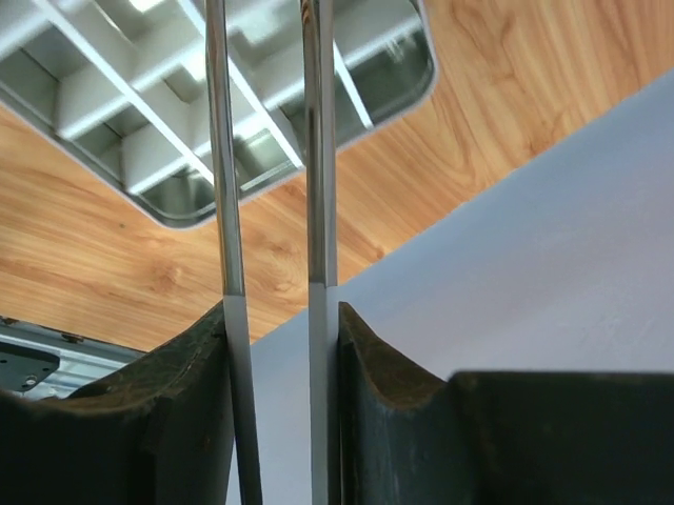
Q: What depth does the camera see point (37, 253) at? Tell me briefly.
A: The distance between the lens and point (37, 253) is 0.327 meters.
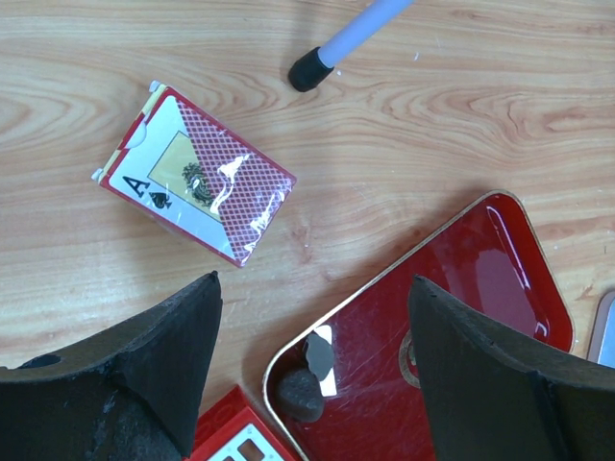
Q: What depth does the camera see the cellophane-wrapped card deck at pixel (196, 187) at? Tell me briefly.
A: The distance between the lens and the cellophane-wrapped card deck at pixel (196, 187) is 0.235 meters.
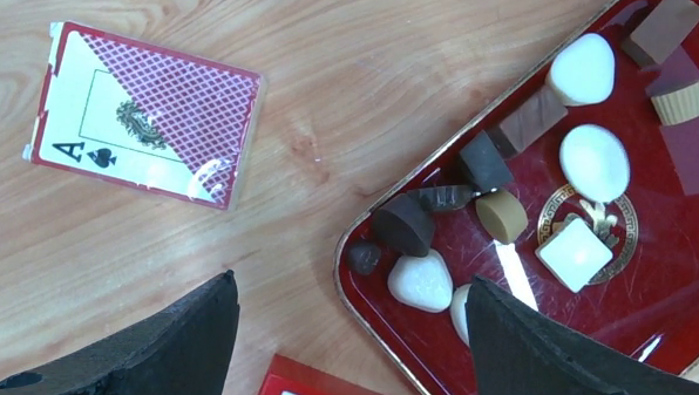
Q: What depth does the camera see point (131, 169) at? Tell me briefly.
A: The distance between the lens and point (131, 169) is 0.229 meters.
